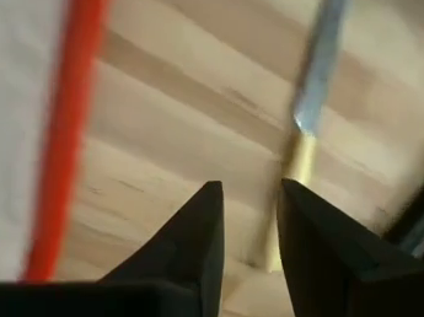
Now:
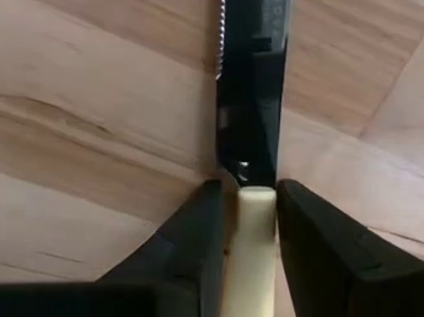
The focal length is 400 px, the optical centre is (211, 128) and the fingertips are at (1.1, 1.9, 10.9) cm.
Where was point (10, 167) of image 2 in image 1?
[219, 118]
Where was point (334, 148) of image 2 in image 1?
[336, 122]
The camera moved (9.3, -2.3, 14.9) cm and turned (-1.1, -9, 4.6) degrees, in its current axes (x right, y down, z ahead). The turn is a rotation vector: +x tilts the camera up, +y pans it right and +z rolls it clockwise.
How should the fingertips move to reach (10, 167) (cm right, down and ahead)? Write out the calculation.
Match in image 1: (219, 118)
Lens distortion: small
With the camera's turn undone = (219, 118) rotated by (1.1, 9, -4.6) degrees = (281, 107)
Disparity in x = 281 - 10 = 271 px
Pixels from centre = 281 - 211 = 70 px
Depth = (focal length * move right - pixels from centre * move ahead) / disparity = (400 * 9.3 - 70 * 14.9) / 271 = (3720 - 1043) / 271 = 2677 / 271 = 9.9 cm
Right of the camera = (x - centre x) * depth / focal length = (10 - 211) * 9.9 / 400 = -5.0 cm
Down from the camera = (y - centre y) * depth / focal length = (167 - 128) * 9.9 / 400 = 1.0 cm
From the fingertips = (right, down, depth) - fingertips = (-5.0, 1.0, 9.9) - (1.1, 1.9, 10.9) = (-6.1, -0.9, -1.0) cm
Is that point where the fingertips would close? no
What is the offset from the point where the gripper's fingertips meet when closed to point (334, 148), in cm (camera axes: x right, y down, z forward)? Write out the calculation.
Match in image 1: (336, 122)
Lens distortion: small
With the camera's turn undone = (336, 122) rotated by (1.1, 9, -4.6) degrees = (408, 100)
Disparity in x = 408 - 334 = 74 px
Pixels from centre = 408 - 211 = 197 px
Depth = (focal length * move right - pixels from centre * move ahead) / disparity = (400 * 9.3 - 197 * 14.9) / 74 = (3720 - 2935.3) / 74 = 784.7 / 74 = 10.6 cm
Right of the camera = (x - centre x) * depth / focal length = (334 - 211) * 10.6 / 400 = 3.3 cm
Down from the camera = (y - centre y) * depth / focal length = (148 - 128) * 10.6 / 400 = 0.5 cm
From the fingertips = (right, down, depth) - fingertips = (3.3, 0.5, 10.6) - (1.1, 1.9, 10.9) = (2.2, -1.4, -0.3) cm
Is that point where the fingertips would close? maybe
